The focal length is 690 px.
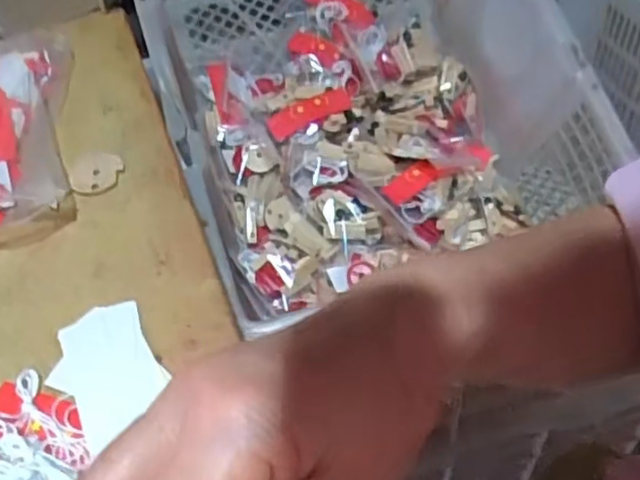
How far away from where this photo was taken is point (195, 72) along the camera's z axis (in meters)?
0.73

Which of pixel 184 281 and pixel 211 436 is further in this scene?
pixel 184 281

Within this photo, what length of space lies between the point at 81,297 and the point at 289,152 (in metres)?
0.31

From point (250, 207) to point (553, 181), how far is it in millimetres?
292

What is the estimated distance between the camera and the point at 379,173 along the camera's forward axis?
2.195 feet

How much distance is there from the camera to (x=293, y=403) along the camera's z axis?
0.18 m

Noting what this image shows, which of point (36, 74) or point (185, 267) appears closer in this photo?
point (185, 267)

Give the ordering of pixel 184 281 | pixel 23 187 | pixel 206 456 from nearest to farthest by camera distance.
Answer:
pixel 206 456
pixel 184 281
pixel 23 187

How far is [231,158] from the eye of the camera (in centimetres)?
69.5

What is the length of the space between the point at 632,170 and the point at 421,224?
0.926 feet

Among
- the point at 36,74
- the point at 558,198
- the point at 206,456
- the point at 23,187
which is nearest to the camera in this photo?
the point at 206,456

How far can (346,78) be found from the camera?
70.9cm

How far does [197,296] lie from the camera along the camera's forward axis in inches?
16.30

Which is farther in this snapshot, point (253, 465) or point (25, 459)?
point (25, 459)

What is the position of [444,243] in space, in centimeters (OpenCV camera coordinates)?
(12.2, 0.3, 67.4)

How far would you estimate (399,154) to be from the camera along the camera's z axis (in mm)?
661

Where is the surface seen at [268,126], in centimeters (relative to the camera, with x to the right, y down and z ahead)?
(-5.2, -11.3, 68.4)

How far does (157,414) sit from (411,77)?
1.891ft

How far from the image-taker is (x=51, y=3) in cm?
71.0

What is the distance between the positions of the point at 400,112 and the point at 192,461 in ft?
1.91

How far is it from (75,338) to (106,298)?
0.03 meters

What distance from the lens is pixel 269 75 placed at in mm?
732

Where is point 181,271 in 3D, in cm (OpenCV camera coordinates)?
(-8.6, 2.0, 42.8)
